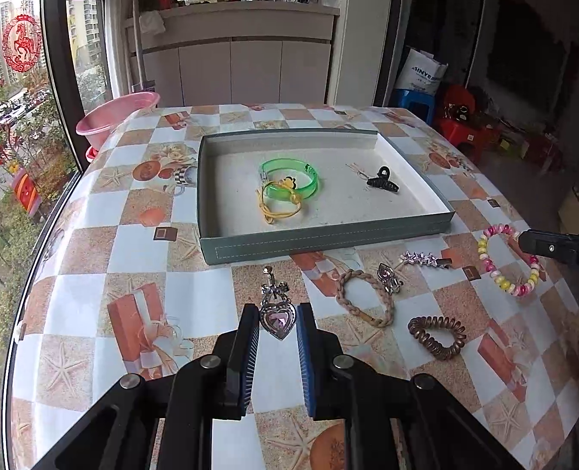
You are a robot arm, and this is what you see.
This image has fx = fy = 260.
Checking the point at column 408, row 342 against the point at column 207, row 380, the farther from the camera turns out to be the point at column 408, row 342.
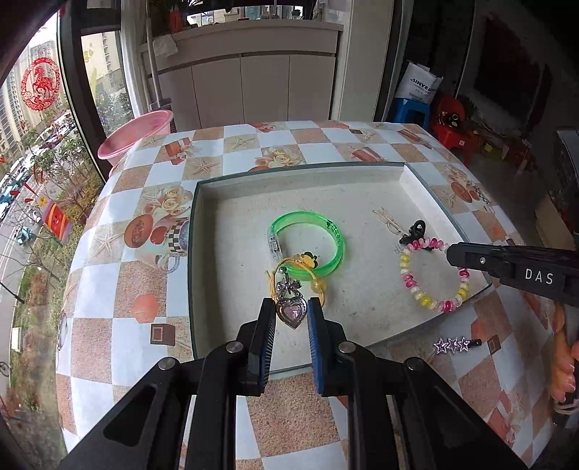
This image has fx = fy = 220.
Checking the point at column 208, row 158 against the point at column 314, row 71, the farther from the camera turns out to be the point at column 314, row 71.
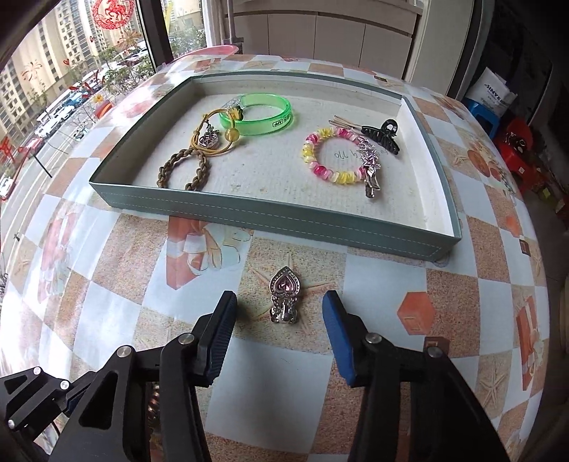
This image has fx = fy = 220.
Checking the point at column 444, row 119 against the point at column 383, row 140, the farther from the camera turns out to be the point at column 444, row 119.
